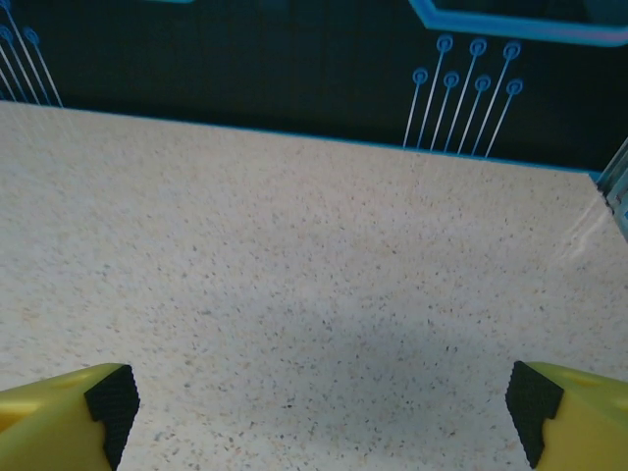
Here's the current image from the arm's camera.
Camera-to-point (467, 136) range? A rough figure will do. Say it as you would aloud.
Fifty centimetres.

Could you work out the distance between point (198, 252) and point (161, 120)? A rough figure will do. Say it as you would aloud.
Thirty centimetres.

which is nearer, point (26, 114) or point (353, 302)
Point (353, 302).

